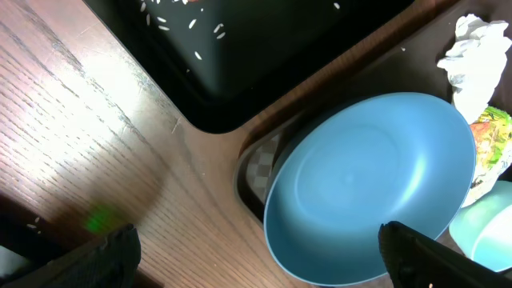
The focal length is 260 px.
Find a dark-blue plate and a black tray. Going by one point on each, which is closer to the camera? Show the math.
Dark-blue plate: at (368, 184), depth ≈ 27.6 cm
Black tray: at (264, 72), depth ≈ 20.7 cm
Depths: 20.7 < 27.6
Closer to the camera: black tray
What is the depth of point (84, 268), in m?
0.070
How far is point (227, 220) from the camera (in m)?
0.265
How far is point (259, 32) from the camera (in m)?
0.195
